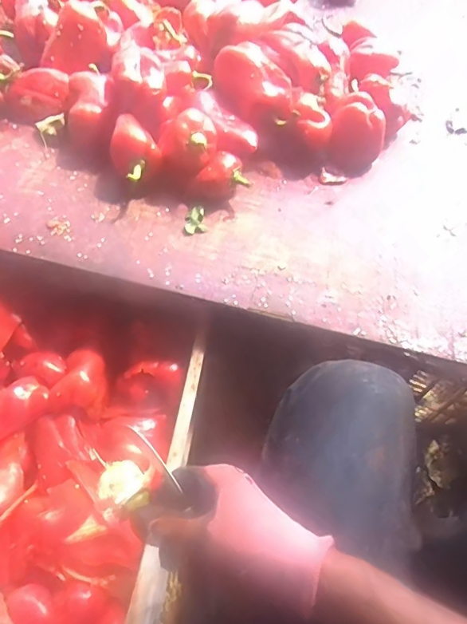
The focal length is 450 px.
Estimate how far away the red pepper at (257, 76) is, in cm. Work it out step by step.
Edges: (220, 49), (287, 116)
Actual size ≈ 14.1 cm
Size in pixels = √((287 - 220)² + (116 - 49)²) = 95 px
Distance from the camera = focal length · actual size / size in pixels = 450 · 14.1 / 95 = 66.8 cm
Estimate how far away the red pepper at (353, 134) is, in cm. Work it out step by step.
Edges: (359, 93), (359, 174)
Actual size ≈ 12.5 cm
Size in pixels = 174 - 93 = 81 px
Distance from the camera = focal length · actual size / size in pixels = 450 · 12.5 / 81 = 69.4 cm
